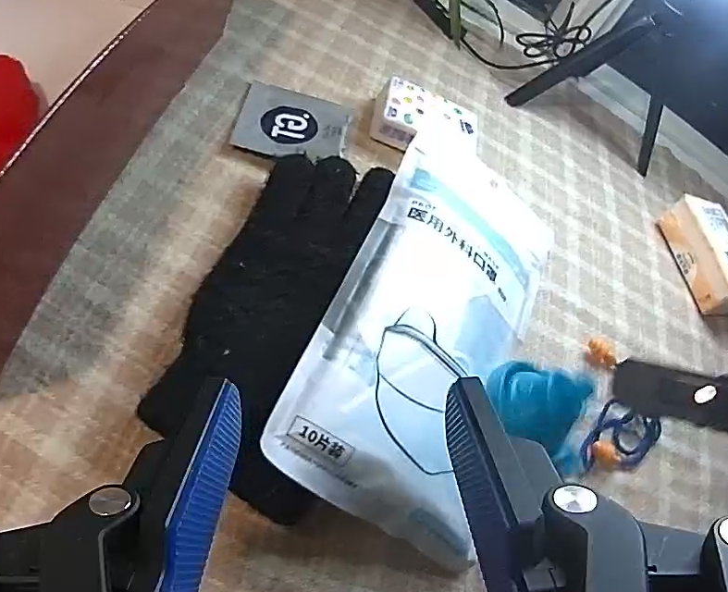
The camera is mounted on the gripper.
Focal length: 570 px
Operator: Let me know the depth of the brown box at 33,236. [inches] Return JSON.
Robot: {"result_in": 7.6}
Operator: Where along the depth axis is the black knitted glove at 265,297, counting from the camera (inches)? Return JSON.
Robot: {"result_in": 10.4}
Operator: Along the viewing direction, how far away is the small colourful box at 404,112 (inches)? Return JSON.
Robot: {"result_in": 14.5}
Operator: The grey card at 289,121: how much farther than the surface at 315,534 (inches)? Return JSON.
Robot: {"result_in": 4.6}
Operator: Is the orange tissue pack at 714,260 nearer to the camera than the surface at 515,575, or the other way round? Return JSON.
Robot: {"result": "surface at 515,575"}
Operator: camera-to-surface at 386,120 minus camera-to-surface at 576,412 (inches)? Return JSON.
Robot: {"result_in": 3.3}
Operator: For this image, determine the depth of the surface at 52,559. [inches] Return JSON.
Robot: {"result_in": 2.5}
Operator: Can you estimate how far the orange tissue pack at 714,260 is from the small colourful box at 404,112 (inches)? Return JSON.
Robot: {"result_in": 12.1}
